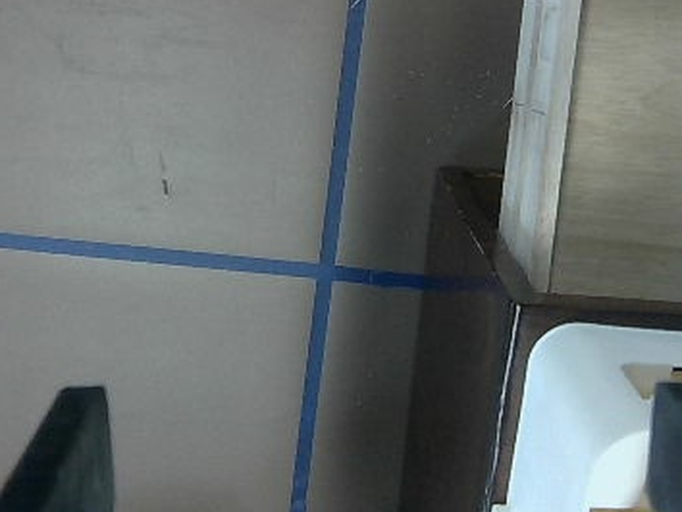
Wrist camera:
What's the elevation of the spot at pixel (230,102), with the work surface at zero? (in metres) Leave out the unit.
0.000
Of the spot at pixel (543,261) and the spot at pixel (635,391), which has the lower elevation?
spot at pixel (543,261)
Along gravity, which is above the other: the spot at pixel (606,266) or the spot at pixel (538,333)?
spot at pixel (538,333)
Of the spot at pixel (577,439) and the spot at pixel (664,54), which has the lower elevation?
spot at pixel (664,54)
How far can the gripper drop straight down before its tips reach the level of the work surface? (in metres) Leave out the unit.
0.376
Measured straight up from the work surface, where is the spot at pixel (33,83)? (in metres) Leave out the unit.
0.000
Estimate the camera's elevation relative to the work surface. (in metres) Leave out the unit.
0.521
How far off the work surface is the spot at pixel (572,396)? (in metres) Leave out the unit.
0.249
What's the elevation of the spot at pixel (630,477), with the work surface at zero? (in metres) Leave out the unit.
0.285
